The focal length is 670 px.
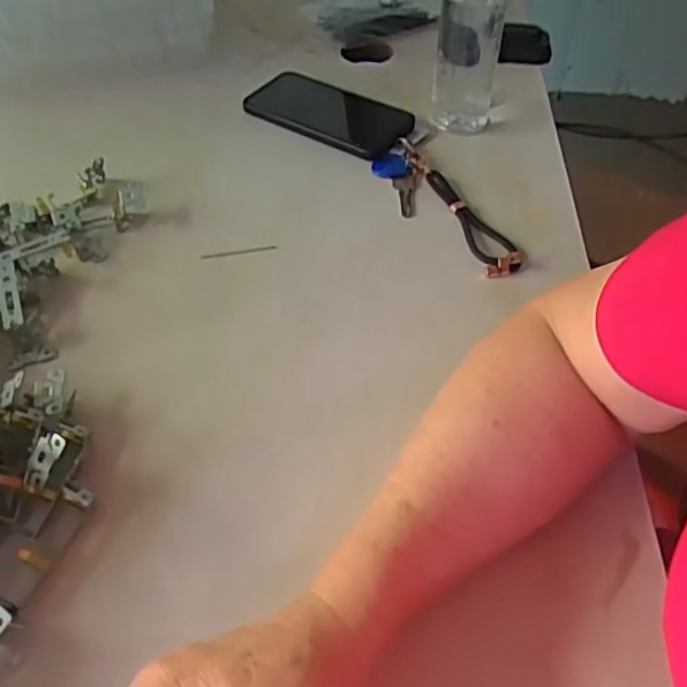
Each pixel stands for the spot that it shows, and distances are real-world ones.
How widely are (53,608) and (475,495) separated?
234 mm

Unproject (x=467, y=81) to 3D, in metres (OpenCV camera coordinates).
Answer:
(0.127, -0.268, 0.684)

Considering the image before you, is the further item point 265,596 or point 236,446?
point 236,446

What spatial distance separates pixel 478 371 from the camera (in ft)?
1.23

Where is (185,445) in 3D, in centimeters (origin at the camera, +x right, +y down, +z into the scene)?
(-10.3, 6.6, 43.5)

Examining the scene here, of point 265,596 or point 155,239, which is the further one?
point 155,239

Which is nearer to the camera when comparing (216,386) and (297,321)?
(216,386)

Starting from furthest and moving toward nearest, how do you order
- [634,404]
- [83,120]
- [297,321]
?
[83,120]
[297,321]
[634,404]

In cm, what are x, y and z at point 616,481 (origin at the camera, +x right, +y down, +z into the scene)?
(16.3, 8.2, 40.0)

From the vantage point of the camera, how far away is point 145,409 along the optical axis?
451 mm

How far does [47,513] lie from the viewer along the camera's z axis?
1.290ft

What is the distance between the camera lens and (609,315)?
34.8cm

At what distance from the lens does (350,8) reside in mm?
826

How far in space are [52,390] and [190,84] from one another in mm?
434

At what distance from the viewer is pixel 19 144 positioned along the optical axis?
28.56 inches

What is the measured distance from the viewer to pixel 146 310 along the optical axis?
1.653ft

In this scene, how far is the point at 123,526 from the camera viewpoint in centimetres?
39.9

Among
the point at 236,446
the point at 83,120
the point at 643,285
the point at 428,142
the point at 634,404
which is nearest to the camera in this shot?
the point at 643,285

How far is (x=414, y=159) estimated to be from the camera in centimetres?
62.0

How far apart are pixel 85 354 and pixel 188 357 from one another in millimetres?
74

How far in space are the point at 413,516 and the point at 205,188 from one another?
47.8cm

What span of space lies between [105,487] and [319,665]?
0.20m

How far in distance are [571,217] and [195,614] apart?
0.44 meters
